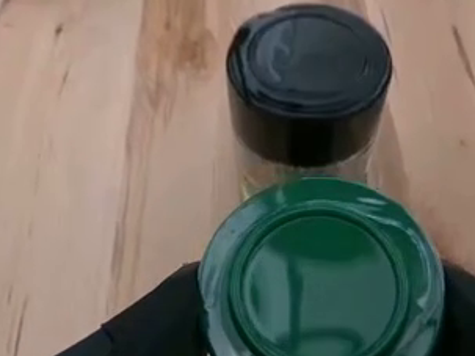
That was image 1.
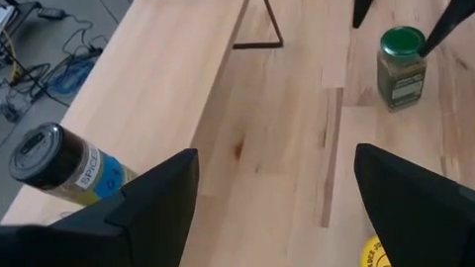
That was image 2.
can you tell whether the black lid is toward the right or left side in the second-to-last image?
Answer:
right
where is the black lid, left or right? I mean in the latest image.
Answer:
left
